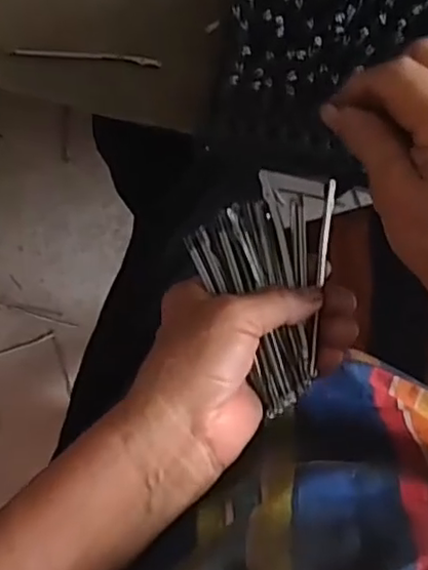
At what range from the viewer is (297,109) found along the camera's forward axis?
1.100 ft

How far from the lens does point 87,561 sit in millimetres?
290

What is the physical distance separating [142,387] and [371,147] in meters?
0.152

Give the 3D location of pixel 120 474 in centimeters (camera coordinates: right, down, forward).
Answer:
(-4.2, 8.5, 29.0)

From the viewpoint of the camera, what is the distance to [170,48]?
0.450 metres

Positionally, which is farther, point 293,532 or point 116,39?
point 116,39

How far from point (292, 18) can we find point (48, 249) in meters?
0.688

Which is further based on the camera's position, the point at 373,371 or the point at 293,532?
the point at 373,371

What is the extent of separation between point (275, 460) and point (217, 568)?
72 mm

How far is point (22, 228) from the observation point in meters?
0.947

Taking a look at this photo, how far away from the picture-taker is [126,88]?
0.451 meters

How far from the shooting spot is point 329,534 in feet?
0.893

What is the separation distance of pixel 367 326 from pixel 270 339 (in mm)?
199

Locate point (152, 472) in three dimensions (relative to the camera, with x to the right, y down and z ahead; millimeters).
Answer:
(-28, 86, 294)

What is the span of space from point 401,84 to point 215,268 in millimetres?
128

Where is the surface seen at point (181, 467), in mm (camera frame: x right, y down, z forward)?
(-15, 85, 298)

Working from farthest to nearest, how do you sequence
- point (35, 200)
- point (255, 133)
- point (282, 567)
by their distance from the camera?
point (35, 200)
point (255, 133)
point (282, 567)

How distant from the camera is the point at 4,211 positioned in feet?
3.089

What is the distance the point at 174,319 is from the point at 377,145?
0.418ft

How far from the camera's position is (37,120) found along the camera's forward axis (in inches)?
36.79

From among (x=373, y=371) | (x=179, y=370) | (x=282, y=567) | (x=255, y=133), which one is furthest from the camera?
(x=373, y=371)

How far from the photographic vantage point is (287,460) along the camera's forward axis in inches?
12.90

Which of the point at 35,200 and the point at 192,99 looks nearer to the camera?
the point at 192,99
